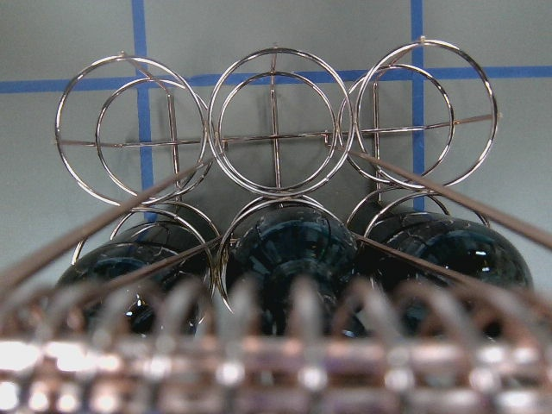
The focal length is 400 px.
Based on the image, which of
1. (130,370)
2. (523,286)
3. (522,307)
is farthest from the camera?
(523,286)

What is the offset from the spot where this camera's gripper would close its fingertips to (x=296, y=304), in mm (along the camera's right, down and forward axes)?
(-4, -17, 11)

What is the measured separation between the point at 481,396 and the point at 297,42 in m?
0.302

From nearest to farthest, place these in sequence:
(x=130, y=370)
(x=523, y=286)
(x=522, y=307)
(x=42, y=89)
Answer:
1. (x=130, y=370)
2. (x=522, y=307)
3. (x=523, y=286)
4. (x=42, y=89)

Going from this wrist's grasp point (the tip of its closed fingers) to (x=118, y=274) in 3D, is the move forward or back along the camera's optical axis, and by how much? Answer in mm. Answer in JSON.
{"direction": "forward", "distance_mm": 32}

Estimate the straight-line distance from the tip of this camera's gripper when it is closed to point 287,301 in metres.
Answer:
0.025

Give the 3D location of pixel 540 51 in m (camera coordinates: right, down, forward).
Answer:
(0.225, -0.133, 0.344)

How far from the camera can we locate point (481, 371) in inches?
5.33

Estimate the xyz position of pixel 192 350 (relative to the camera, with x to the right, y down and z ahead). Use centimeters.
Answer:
(-2.9, 4.8, 13.0)

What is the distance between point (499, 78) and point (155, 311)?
33.6 centimetres

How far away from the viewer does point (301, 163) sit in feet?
1.141

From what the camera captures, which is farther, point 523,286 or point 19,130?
point 19,130

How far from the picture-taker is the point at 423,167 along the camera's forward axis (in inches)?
13.82

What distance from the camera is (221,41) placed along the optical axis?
33.6 cm

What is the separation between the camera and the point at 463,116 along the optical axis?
0.348 metres

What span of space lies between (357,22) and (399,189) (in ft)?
0.482

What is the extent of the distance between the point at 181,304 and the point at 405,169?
23.5 cm

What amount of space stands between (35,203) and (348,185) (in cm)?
27.3

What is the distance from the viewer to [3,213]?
1.130 ft

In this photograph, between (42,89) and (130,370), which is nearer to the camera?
(130,370)

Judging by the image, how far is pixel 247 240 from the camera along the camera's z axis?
0.200 metres

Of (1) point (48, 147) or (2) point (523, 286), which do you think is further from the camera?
(1) point (48, 147)

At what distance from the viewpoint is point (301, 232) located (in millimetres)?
192

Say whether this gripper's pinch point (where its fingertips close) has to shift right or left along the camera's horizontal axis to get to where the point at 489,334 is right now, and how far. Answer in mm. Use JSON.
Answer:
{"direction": "right", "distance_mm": 67}

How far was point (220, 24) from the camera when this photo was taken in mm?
334

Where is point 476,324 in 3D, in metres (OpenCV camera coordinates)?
(0.079, 0.049, 0.162)

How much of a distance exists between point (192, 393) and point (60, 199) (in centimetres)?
29.5
